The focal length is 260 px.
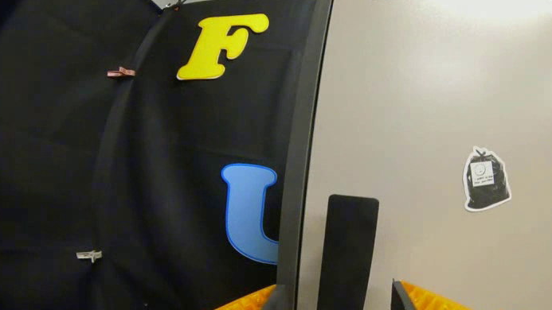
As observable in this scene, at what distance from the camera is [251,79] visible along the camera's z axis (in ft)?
2.359

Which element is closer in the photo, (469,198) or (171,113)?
(469,198)

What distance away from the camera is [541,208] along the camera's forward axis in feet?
0.348

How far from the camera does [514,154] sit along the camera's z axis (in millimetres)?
124

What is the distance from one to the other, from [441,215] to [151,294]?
2.992 feet

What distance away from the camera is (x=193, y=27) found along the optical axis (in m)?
0.813

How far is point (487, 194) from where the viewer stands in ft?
0.415

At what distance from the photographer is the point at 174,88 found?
2.510ft

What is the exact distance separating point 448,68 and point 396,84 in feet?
0.157

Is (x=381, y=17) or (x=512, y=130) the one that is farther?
(x=381, y=17)

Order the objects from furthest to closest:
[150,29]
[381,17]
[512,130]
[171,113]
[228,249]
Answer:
[150,29] > [171,113] > [228,249] > [381,17] > [512,130]

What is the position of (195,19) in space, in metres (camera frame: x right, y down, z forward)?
(-0.340, -0.578, 0.823)

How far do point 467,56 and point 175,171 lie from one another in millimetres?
734

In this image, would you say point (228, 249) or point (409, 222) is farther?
point (228, 249)

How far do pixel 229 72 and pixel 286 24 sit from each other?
0.256m

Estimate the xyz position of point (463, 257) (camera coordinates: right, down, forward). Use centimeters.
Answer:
(12.0, 7.8, 12.3)

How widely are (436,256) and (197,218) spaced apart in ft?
2.147

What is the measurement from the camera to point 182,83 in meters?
0.764

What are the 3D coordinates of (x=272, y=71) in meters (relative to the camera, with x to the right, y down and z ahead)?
(-0.018, -0.272, 0.711)

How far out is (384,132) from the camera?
163 mm

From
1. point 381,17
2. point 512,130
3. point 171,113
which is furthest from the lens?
point 171,113

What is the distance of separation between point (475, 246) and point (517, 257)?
1.62 inches

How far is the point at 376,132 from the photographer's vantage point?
0.165 m
